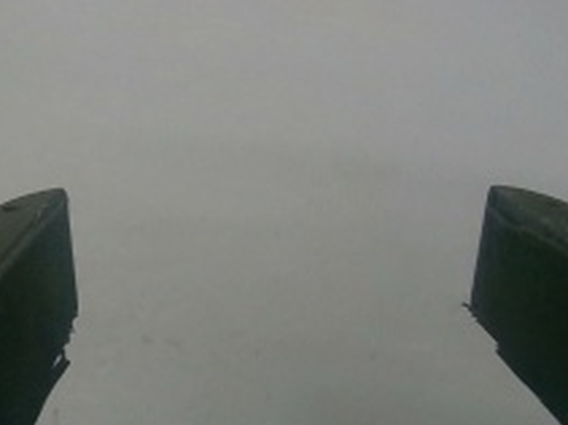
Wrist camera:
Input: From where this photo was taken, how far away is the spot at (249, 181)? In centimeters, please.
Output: About 20.3 cm
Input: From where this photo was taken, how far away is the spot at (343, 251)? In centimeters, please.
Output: About 18.9 cm
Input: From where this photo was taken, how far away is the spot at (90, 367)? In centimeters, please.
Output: About 15.9 cm
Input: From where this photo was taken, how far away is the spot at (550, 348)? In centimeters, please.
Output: About 9.1 cm
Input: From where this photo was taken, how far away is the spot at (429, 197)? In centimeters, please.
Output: About 20.5 cm
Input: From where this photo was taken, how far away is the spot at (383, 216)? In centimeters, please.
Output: About 19.8 cm
